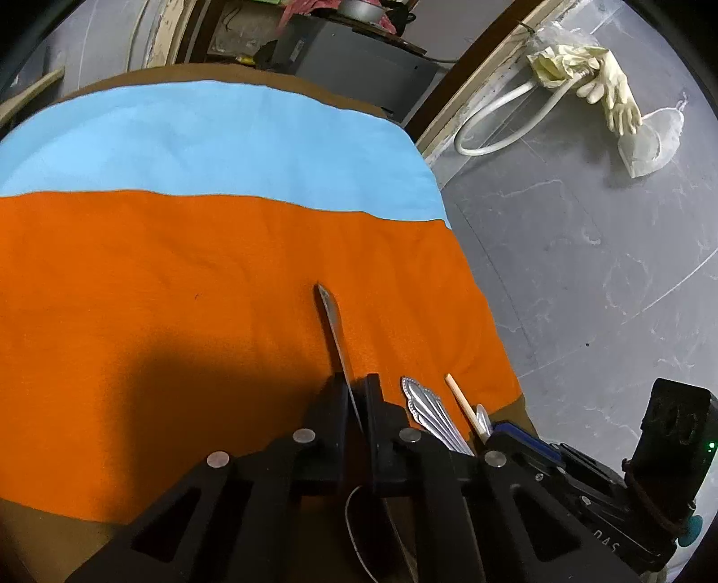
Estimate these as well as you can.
Query: Compute the depth of the surface at 247,352 in camera coordinates. Use m. Round it. Answer in JSON.
Result: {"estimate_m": 0.10}
Query: Which of these two is further from the camera: the surface at 402,492, the surface at 202,177? Answer in JSON.
Result: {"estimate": "surface at 202,177"}
Query: Is the surface at 295,131 or the surface at 203,217 the nearer one? Answer in JSON.
Result: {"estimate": "surface at 203,217"}
Query: Which of the surface at 175,411 and the surface at 443,352 is at the front, depth-wise? Answer in JSON.
Result: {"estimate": "surface at 175,411"}
Query: What's the distance between the surface at 175,411 and the surface at 402,492, in m? Round it. Answer in JSON.
Result: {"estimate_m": 0.08}
